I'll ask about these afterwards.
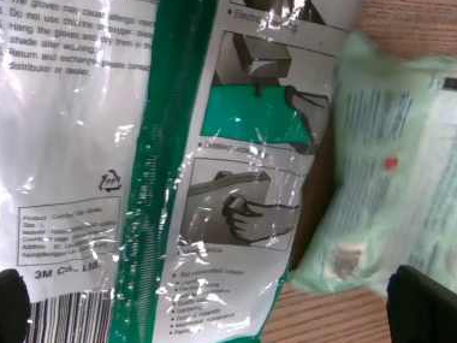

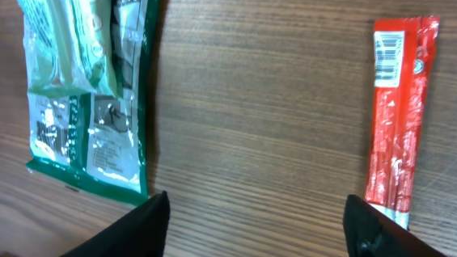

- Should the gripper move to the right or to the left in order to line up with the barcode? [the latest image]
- right
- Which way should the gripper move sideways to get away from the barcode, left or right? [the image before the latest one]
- right
